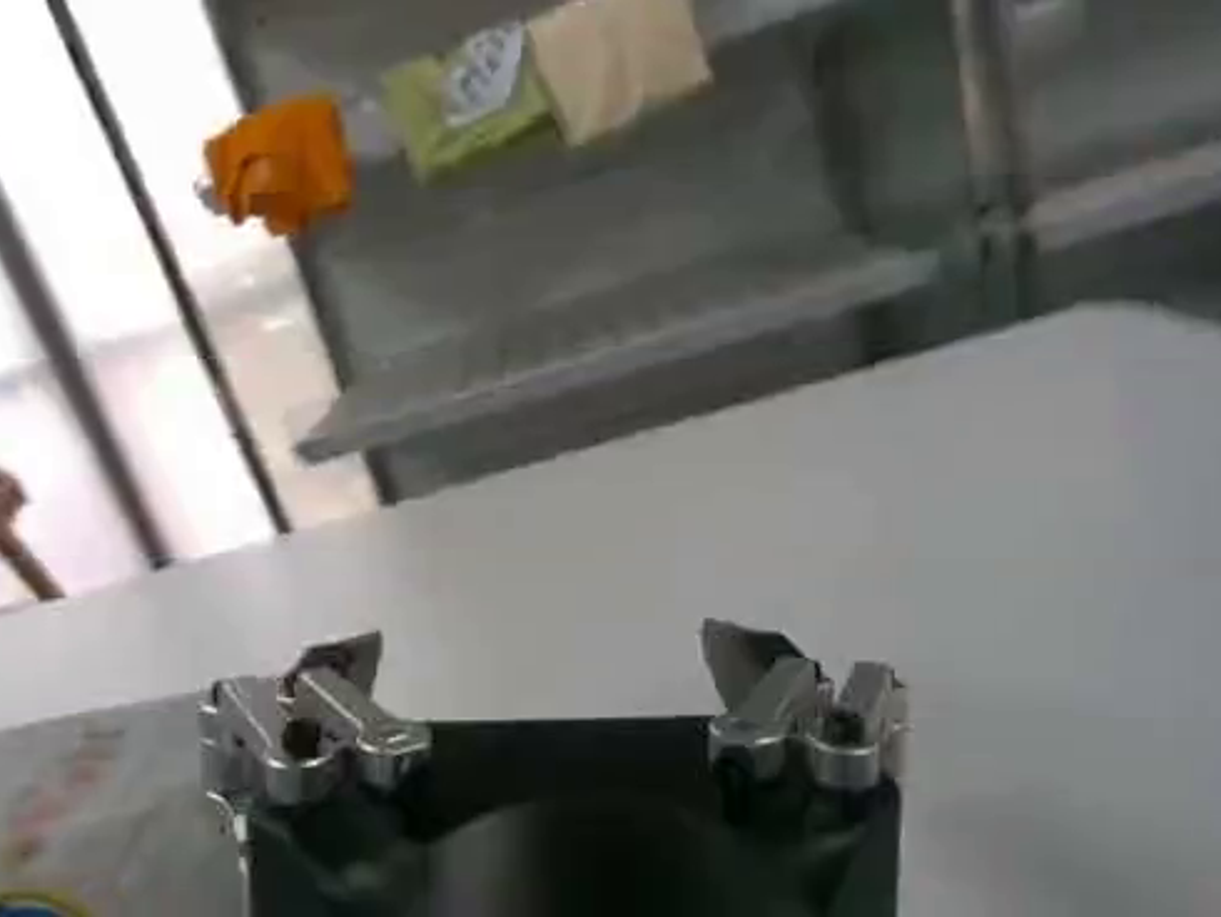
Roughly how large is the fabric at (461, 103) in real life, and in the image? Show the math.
Physical size ≈ 18.5 cm
Edge pixels: (395, 129), (535, 75)
Apparent size = sqrt((535 - 395)^2 + (129 - 75)^2) = 150 px
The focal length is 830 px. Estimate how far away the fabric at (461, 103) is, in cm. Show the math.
Depth = focal length * physical size / apparent size = 830 * 18.5 / 150 = 102.4 cm
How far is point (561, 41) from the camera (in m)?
0.995
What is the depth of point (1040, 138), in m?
1.290
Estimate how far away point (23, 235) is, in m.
1.749
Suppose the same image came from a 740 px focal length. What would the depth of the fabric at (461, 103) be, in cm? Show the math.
Depth = focal length * physical size / apparent size = 740 * 18.5 / 150 = 91.3 cm
